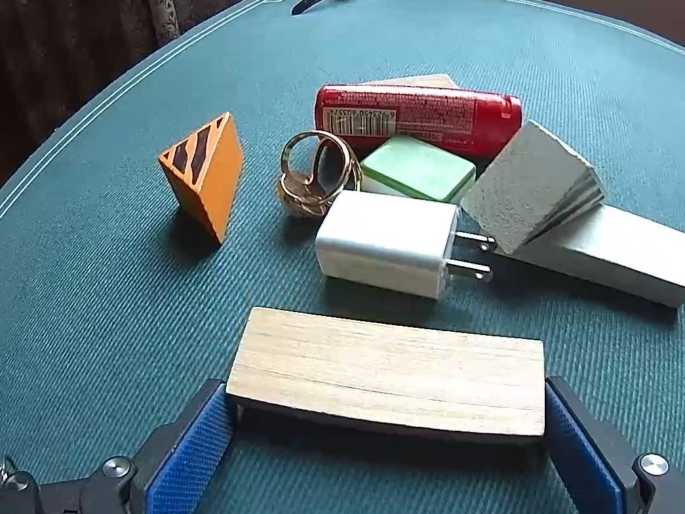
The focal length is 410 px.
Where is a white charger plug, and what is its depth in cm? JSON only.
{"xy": [383, 241], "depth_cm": 12.7}
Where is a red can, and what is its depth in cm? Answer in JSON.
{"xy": [467, 122], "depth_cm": 15.9}
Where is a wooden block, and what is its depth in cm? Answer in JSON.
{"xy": [371, 374], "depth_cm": 10.7}
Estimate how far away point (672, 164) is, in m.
0.189
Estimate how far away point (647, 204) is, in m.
0.168
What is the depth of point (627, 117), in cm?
21.8
